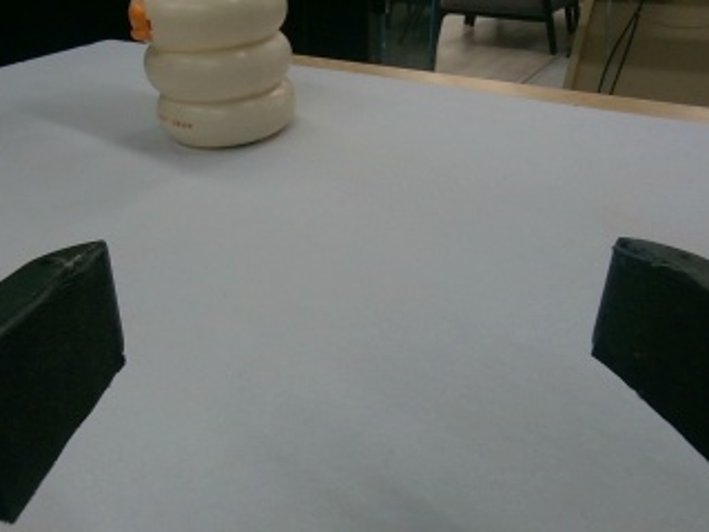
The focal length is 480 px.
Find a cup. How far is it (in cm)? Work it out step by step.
Pixel: (220, 72)
Edges: (147, 75), (289, 70)
Size in pixels = √((289 − 147)² + (75 − 70)²) = 142 px
True size ≈ 9.6 cm
Depth = focal length × true size / size in pixels = 480 × 9.6 / 142 = 32.5 cm
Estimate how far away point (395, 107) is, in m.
0.392
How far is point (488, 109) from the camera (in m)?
0.377
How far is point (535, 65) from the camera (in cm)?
284.5
